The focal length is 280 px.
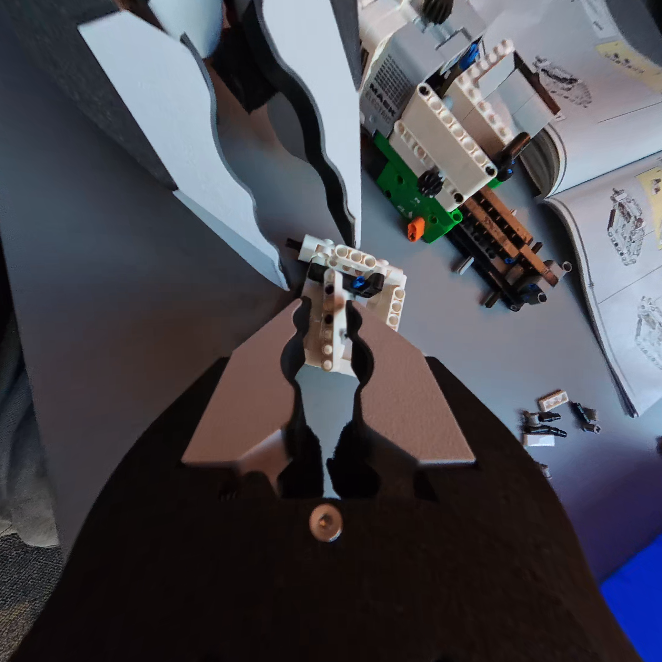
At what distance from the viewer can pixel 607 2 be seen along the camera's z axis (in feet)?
0.88

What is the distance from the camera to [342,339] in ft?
0.49

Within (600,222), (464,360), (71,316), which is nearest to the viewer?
(71,316)

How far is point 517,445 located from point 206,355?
14.3cm

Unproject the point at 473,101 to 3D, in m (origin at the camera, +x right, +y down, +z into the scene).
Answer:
(0.071, -0.114, 0.137)

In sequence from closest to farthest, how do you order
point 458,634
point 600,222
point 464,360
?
1. point 458,634
2. point 464,360
3. point 600,222

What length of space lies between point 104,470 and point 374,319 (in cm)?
15.0

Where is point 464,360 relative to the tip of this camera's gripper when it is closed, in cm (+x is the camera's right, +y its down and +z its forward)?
(9.3, 3.6, 4.0)

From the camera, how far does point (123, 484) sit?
0.06 metres

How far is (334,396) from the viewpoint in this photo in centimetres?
16.8

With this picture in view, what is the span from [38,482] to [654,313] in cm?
54.2

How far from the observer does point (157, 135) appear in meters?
0.09

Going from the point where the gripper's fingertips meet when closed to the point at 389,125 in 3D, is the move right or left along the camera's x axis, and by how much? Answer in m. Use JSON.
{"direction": "right", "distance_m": 0.033}

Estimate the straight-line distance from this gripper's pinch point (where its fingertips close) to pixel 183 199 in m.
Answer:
0.08

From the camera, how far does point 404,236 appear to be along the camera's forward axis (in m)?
0.19

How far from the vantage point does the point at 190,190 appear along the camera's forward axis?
0.10 metres

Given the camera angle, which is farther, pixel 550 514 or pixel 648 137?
pixel 648 137

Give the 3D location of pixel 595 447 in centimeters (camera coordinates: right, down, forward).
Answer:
(20.2, 8.8, 21.2)

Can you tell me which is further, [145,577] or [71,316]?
[71,316]

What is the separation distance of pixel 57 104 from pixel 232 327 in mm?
149

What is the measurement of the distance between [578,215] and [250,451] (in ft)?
0.92

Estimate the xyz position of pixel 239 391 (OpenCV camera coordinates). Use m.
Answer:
(-0.027, 0.018, 0.081)

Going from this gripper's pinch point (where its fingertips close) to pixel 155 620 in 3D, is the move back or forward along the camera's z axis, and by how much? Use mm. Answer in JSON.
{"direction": "back", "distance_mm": 113}

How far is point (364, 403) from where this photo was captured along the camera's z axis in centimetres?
7.8

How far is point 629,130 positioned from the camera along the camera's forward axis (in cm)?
21.8

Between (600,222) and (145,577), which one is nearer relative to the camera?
(145,577)

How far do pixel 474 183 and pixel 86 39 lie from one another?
0.498 ft
